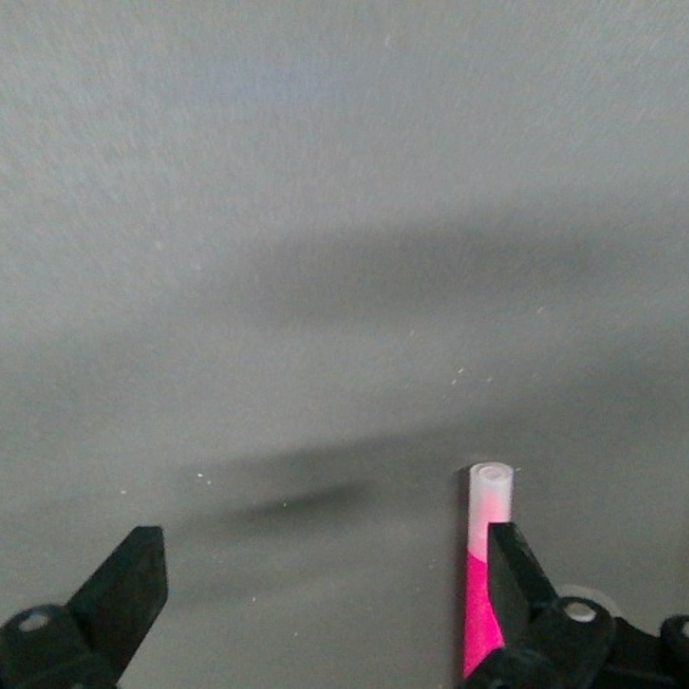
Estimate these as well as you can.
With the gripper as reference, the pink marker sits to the right.
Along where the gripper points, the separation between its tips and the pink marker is 49 millimeters.
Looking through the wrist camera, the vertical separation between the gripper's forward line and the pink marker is 10 millimeters up.
